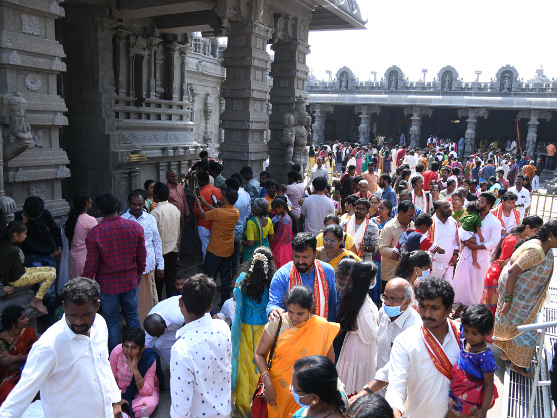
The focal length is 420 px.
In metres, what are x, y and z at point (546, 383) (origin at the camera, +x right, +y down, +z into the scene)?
(2.18, 1.41, 3.36)

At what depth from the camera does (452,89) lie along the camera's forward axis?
1027 inches

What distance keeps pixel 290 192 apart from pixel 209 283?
5.10 meters

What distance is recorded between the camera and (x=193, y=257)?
7.80 m

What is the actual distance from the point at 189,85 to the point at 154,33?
347 inches

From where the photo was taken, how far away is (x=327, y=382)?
6.90 feet

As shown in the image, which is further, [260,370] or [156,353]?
[156,353]

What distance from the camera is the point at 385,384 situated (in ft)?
8.59

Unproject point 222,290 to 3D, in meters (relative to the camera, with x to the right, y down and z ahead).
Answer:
(-0.74, 1.08, 5.56)

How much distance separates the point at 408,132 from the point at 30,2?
28.9 m

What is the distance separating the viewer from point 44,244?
4.54 m

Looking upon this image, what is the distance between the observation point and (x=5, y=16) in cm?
480

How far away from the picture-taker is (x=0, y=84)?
4925 millimetres

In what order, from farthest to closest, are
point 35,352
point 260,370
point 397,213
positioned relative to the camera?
point 397,213 > point 260,370 > point 35,352

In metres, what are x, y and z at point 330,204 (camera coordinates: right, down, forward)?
(0.80, -0.06, 6.42)

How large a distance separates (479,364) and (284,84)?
9604mm

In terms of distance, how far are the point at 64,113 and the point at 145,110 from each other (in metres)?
2.32

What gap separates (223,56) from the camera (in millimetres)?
9027

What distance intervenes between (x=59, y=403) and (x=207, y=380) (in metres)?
0.83

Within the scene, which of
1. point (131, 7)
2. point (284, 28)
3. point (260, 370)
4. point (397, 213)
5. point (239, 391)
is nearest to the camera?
point (260, 370)

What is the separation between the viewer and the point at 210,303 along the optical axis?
8.79 feet

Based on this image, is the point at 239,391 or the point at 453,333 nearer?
the point at 453,333

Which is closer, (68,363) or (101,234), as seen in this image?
(68,363)
